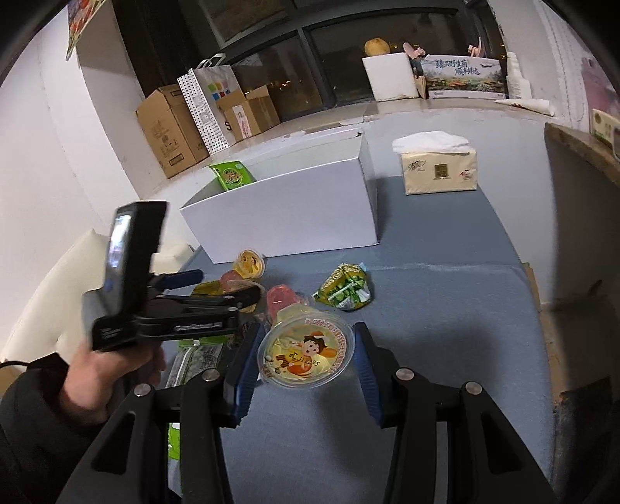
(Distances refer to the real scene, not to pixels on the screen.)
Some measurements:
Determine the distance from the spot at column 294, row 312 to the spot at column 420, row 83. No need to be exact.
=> That's roughly 80 cm.
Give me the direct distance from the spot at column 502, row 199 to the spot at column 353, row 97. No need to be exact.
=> Roughly 75 cm in a straight line.
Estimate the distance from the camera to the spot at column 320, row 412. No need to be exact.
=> About 17 cm from the camera.
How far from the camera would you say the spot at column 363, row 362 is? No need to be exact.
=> About 9 cm from the camera.
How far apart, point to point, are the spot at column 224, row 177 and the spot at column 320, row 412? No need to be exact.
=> Around 42 cm.
